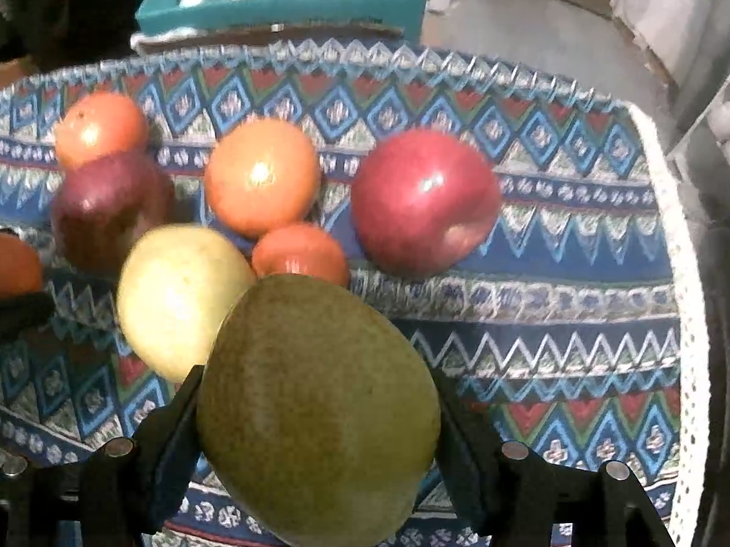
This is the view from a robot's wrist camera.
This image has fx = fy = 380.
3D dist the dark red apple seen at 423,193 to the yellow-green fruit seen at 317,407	10.5 cm.
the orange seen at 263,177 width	5.9 cm.
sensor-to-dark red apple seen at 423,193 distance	14.9 cm.
